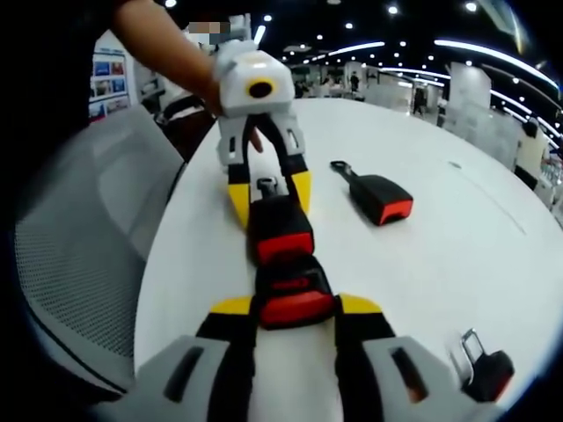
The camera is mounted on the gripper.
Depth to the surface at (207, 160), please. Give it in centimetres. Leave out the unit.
36.4
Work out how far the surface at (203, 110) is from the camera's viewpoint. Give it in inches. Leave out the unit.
35.1
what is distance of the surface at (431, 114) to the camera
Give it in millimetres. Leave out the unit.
3354
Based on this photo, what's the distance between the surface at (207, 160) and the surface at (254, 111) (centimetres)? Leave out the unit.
23.9
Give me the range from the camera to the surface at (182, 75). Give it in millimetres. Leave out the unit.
157
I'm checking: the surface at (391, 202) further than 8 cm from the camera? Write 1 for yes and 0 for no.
1
